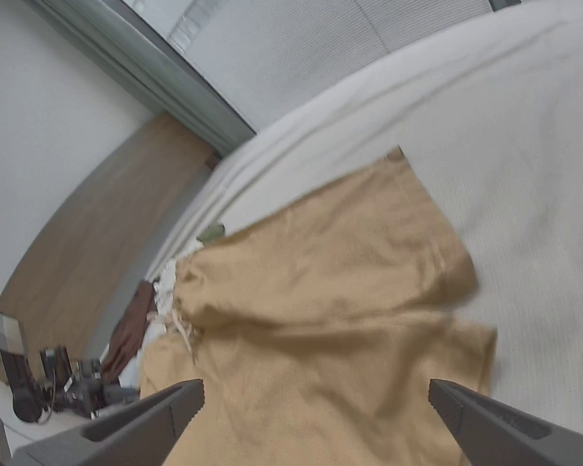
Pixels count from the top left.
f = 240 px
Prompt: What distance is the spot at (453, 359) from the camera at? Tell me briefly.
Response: 10.8 centimetres.

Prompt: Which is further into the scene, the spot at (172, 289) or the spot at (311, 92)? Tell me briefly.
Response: The spot at (311, 92), by depth.

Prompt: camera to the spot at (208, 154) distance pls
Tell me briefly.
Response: About 139.2 centimetres from the camera.

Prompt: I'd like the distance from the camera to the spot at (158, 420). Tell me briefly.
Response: Its depth is about 5.7 centimetres.

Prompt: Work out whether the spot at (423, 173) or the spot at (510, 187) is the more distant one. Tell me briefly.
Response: The spot at (423, 173) is further away.

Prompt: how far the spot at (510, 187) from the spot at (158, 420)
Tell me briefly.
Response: 27.3 centimetres or so.

